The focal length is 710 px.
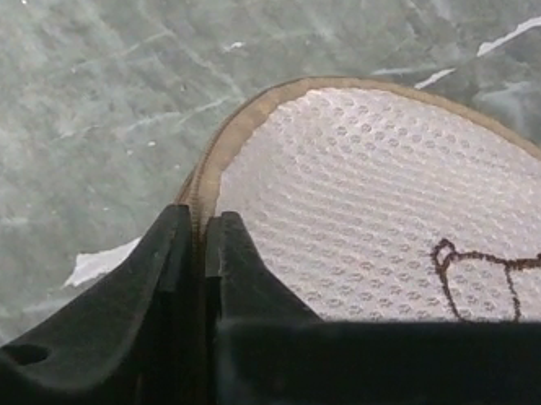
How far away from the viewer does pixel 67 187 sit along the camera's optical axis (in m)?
0.28

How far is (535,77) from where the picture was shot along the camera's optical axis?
272 mm

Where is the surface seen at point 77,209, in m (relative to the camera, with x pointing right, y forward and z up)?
(-0.077, 0.277, -0.002)

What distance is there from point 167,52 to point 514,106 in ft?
0.44

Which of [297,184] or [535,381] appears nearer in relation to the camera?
[535,381]

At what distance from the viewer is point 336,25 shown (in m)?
0.27

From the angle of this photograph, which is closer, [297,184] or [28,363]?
[28,363]

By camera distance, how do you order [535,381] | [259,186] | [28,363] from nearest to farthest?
[535,381] < [28,363] < [259,186]

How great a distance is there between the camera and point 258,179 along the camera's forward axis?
176mm

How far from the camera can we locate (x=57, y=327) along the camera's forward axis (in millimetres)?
84

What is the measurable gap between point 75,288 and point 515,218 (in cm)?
17.0

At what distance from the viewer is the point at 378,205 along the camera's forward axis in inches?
7.29

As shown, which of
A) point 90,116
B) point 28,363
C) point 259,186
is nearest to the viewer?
point 28,363

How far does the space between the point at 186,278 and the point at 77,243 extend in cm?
18.4

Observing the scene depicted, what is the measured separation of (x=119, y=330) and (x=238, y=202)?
0.09 meters

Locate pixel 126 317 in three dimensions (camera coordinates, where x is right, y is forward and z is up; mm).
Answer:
(-18, 87, -14)

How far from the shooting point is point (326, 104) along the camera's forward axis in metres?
0.20

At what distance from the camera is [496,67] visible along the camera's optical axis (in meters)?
0.27

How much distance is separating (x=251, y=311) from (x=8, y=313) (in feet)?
0.73

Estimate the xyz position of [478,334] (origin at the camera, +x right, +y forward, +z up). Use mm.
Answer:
(10, 35, -6)

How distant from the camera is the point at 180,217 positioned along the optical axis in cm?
13.5

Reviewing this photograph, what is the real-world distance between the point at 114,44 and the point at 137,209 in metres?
0.07

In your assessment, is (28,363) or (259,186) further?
(259,186)
